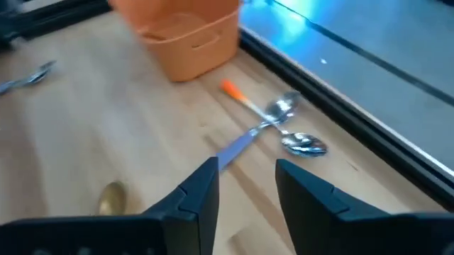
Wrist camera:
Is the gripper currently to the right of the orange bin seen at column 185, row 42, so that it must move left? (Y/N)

Y

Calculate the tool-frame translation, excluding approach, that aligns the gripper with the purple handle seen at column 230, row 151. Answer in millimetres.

Left 11 millimetres; down 62 millimetres

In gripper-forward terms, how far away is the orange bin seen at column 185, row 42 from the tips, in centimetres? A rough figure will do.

20 centimetres

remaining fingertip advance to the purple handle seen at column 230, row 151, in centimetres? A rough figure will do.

14 centimetres

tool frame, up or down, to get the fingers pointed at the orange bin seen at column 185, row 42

Up

